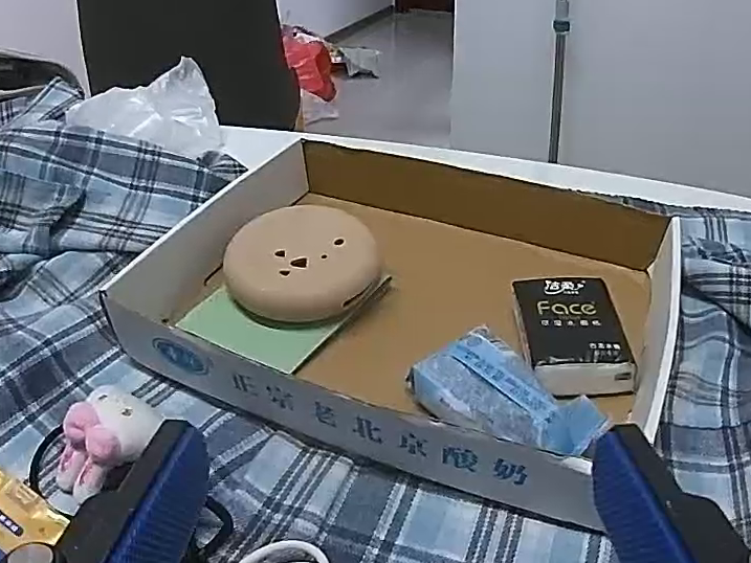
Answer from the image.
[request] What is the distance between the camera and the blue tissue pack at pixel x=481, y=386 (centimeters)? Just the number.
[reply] 25.2
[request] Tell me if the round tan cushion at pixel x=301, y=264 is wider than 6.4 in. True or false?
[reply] False.
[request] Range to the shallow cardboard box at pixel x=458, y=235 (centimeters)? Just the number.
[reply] 38.9
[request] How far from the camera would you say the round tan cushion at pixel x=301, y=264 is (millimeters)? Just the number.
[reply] 330
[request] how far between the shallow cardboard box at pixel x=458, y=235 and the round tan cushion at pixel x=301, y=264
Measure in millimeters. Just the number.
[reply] 106
